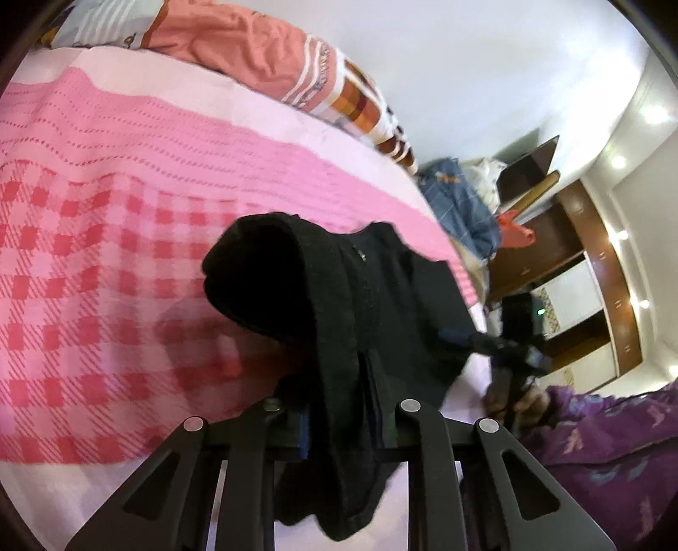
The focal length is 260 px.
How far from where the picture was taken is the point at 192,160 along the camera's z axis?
0.172m

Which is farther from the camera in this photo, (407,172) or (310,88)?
(407,172)

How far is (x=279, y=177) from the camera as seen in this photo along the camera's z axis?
0.253 metres

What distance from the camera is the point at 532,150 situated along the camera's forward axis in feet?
4.072

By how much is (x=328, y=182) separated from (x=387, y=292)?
0.170 m

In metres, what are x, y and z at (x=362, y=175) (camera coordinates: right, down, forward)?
(0.043, -0.210, 0.460)

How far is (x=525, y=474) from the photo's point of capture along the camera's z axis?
44 millimetres

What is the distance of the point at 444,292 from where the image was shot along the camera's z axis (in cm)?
43.4

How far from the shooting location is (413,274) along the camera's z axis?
0.352 meters

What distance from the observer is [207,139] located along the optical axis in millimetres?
195

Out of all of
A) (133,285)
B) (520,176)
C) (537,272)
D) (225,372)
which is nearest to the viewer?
(133,285)

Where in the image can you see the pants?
(339,323)

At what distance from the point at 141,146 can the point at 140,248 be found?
0.093 metres

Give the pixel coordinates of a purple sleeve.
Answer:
(601, 445)

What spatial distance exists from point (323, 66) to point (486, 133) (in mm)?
1025

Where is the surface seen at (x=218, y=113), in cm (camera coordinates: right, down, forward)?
(-13.7, -19.5, 22.3)

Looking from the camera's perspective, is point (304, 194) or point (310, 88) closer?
point (304, 194)

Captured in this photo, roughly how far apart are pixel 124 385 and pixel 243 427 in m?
0.071

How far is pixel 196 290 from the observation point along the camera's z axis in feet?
0.451

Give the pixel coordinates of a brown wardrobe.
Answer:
(609, 271)
